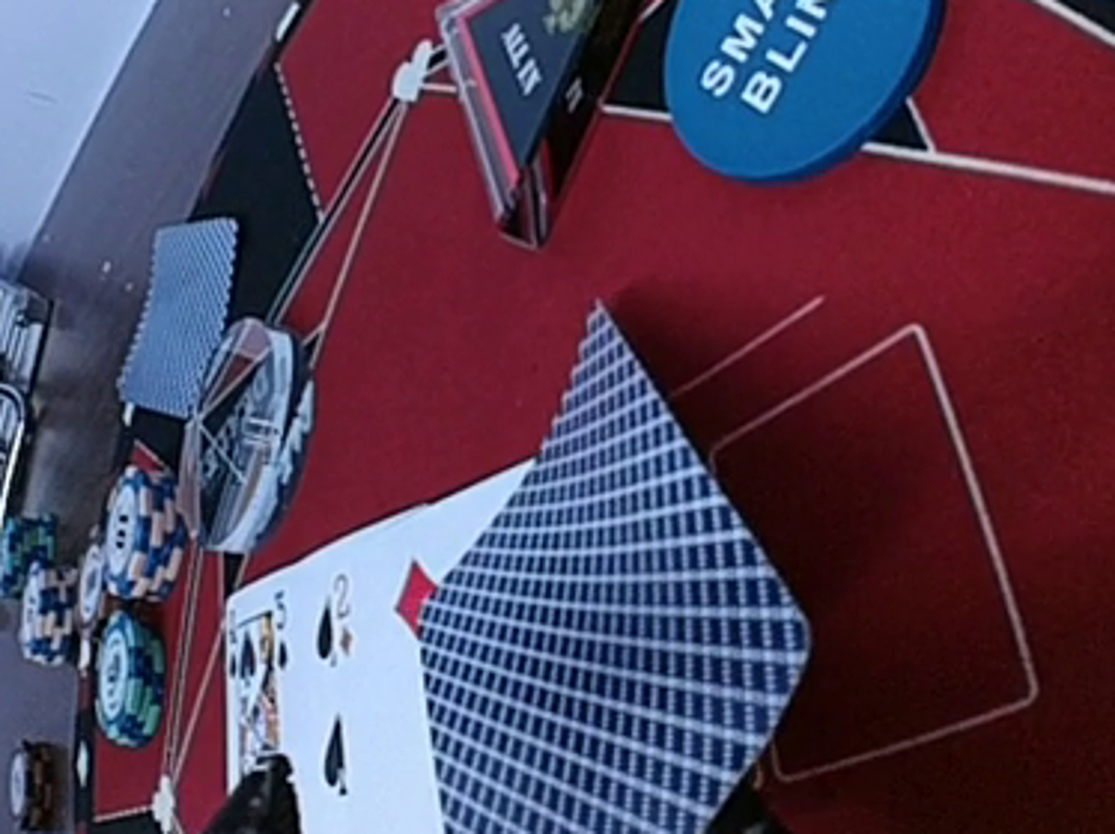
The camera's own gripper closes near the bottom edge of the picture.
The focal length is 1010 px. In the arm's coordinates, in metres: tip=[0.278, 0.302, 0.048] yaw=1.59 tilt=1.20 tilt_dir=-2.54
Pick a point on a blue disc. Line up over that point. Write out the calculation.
Blue disc: pixel (806, 28)
Where the gripper would land: (559, 810)
Gap right in the picture ≈ 0.031 m
Gap up in the picture ≈ 0.095 m
Picture right, in the arm's axes = (cos(yaw), sin(yaw)) = (cos(1.59), sin(1.59)) = (-0.019, 1.000)
Picture up, in the arm's axes = (-sin(yaw), cos(yaw)) = (-1.000, -0.019)
Move = gap right · picture right + gap up · picture up = 0.031 · (-0.019, 1.000) + 0.095 · (-1.000, -0.019) = (-0.096, 0.029) m
Target = tip + move = (0.278, 0.302) + (-0.096, 0.029) = (0.182, 0.331) m
Length of the move = √((-0.096)² + 0.029²) = 0.100 m
Lined up already (within 0.02 m)? 0.100 ≥ 0.02, so no
